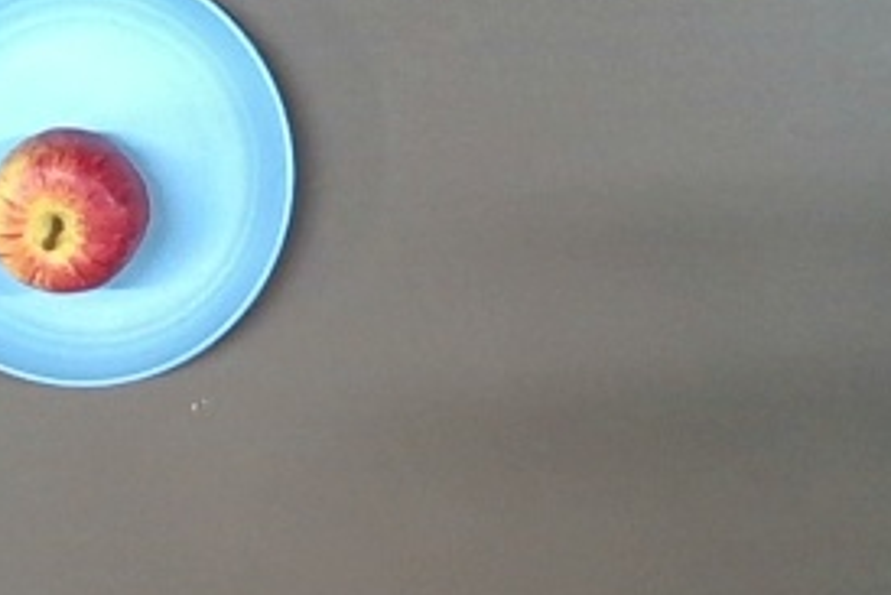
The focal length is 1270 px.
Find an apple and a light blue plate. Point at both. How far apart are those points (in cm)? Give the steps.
Apple: at (69, 203), depth ≈ 54.2 cm
Light blue plate: at (95, 40), depth ≈ 58.4 cm
Offset in the image plane ≈ 8.0 cm
Depth offset = 58.4 − 54.2 = 4.2 cm
Total distance = √(offset in the image plane² + depth offset²) = √(8.0² + 4.2²) = 9.0 cm
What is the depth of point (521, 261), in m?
0.609
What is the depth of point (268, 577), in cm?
64.1
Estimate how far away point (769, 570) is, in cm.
63.7
